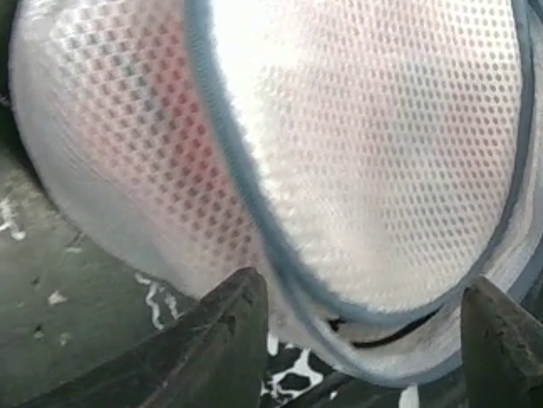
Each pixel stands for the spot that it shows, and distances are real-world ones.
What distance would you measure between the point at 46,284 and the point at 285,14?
15.3 centimetres

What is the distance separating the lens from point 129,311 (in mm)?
304

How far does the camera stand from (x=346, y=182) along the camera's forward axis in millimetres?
203

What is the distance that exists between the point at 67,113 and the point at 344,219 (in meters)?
0.080

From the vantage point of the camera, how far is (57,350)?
29.3 cm

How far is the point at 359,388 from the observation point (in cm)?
37.5

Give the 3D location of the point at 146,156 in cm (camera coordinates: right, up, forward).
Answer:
(-3.2, 1.3, 20.1)

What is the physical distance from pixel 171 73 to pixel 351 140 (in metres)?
0.054

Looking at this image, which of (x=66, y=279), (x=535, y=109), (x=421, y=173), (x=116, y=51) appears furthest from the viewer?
(x=66, y=279)

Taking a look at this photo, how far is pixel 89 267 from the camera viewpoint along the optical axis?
11.47 inches

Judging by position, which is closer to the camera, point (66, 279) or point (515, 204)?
point (515, 204)

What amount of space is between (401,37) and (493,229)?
0.073 metres

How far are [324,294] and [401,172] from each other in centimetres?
6.4

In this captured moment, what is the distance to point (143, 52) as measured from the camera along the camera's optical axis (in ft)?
0.643

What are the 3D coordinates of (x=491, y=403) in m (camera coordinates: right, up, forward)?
(0.034, -0.030, 0.107)

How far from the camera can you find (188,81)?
0.197m

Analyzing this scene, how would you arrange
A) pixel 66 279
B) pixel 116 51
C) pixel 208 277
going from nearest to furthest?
pixel 116 51
pixel 208 277
pixel 66 279

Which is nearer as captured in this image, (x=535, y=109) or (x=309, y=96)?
(x=309, y=96)

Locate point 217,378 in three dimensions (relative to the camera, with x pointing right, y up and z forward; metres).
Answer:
(-0.007, -0.024, 0.103)

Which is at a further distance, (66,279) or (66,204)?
(66,279)

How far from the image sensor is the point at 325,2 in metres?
0.210

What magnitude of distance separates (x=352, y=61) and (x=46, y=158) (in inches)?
3.88

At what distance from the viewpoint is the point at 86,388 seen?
0.296ft
